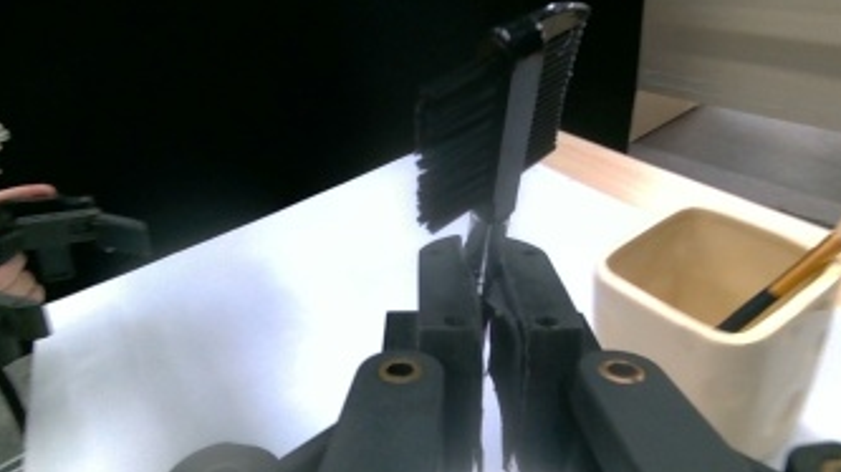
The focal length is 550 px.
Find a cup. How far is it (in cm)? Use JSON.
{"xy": [680, 276], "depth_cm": 29.8}
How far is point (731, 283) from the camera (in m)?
0.282
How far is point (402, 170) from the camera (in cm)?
62.1
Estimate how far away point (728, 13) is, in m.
1.383
